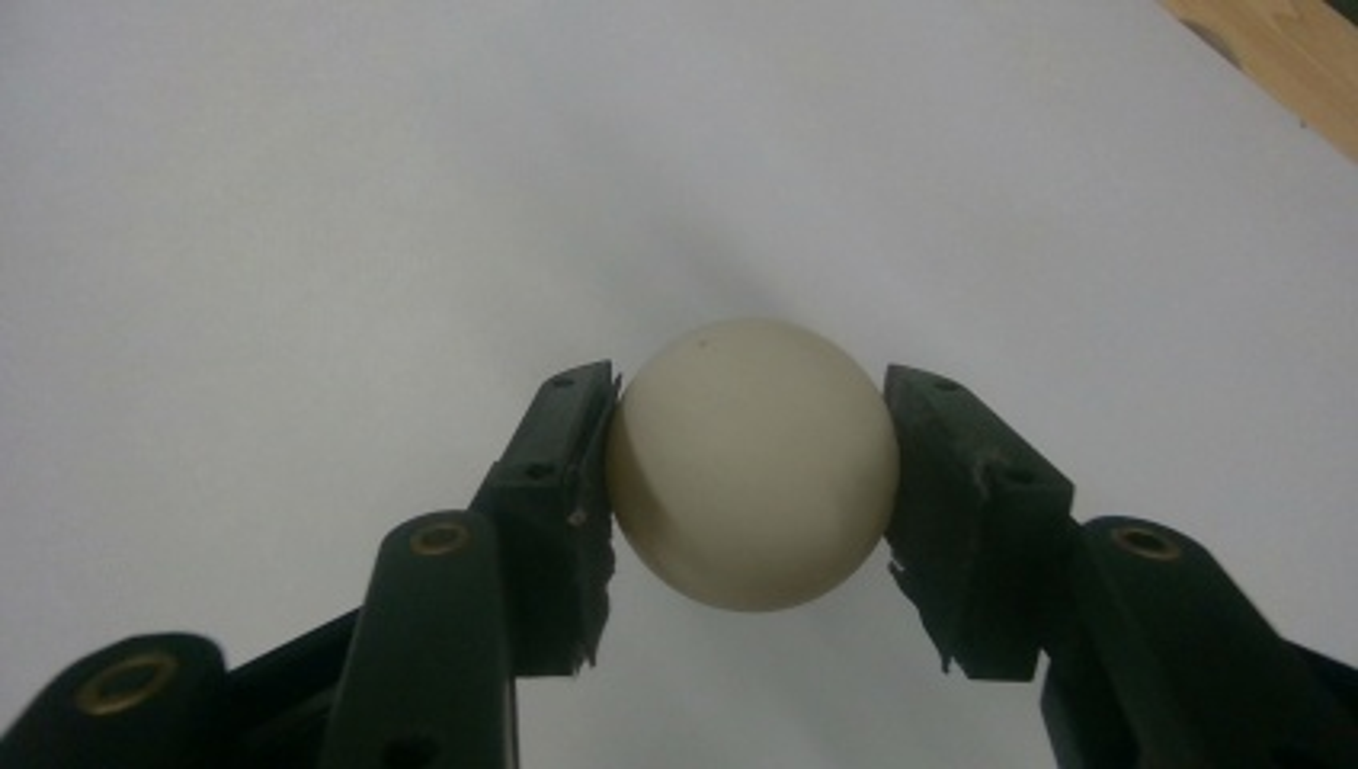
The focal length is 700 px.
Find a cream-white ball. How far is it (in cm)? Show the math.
Pixel: (754, 466)
Endpoints: (754, 318), (754, 610)
Size in pixels = 610 − 318 = 292 px
Real size ≈ 3.8 cm
Depth = focal length × real size / size in pixels = 700 × 3.8 / 292 = 9.1 cm
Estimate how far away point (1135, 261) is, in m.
0.263
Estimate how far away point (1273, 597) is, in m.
0.232
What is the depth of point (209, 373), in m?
0.213
